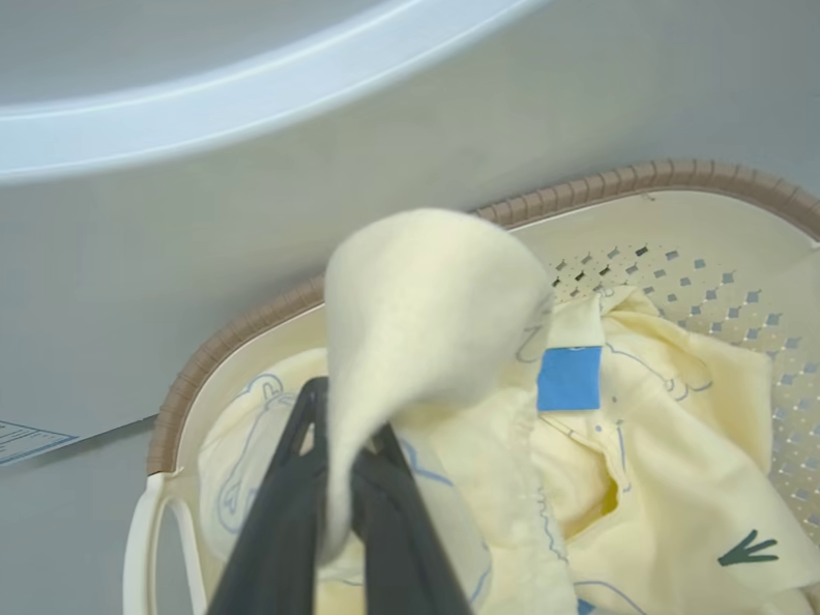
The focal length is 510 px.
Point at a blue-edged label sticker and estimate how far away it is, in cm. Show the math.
Position in the image: (569, 367)
Endpoints: (569, 347), (569, 410)
Apparent size = 410 − 347 = 63 px
True size ≈ 3.0 cm
Distance from the camera = focal length × true size / apparent size = 510 × 3.0 / 63 = 24.3 cm
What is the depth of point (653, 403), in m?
0.231
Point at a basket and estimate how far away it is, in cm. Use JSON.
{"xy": [694, 229], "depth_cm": 21.1}
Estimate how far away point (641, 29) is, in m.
0.145
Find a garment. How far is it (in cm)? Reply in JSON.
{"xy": [694, 550], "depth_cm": 20.6}
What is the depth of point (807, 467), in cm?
20.5
